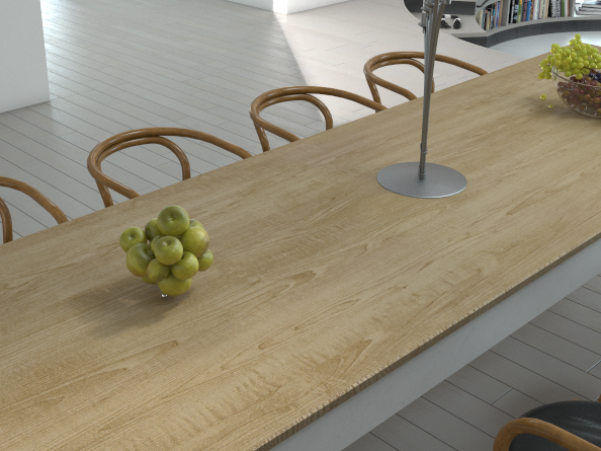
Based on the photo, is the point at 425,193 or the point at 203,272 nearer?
the point at 203,272

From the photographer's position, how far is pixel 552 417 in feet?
7.22

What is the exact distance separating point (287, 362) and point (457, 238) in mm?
704

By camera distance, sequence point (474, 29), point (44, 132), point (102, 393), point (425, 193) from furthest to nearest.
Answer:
1. point (474, 29)
2. point (44, 132)
3. point (425, 193)
4. point (102, 393)

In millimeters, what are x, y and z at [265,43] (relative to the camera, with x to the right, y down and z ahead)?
(-278, -1454, 7077)

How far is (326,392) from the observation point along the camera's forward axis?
1.76 m

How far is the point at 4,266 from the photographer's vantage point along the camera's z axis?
2.18 meters

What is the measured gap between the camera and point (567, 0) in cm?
1006

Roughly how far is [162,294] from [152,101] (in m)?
3.87

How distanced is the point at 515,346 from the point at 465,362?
124 centimetres

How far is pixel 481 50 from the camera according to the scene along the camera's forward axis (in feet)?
22.8

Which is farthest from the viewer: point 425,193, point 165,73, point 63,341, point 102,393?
point 165,73

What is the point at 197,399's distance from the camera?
1732 millimetres

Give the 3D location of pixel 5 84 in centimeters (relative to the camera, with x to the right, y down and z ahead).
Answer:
(-185, -88, 549)

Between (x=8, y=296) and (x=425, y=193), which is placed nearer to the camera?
(x=8, y=296)

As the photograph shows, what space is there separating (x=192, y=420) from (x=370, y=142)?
4.88ft

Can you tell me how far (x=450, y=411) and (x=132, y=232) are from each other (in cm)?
143

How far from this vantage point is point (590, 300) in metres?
3.63

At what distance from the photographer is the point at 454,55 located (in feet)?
22.3

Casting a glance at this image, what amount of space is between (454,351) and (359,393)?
0.34 metres

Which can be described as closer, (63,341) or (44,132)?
(63,341)

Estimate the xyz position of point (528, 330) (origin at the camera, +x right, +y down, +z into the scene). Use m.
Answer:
(0.85, 0.39, 3.43)

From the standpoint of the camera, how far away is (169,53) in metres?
6.79
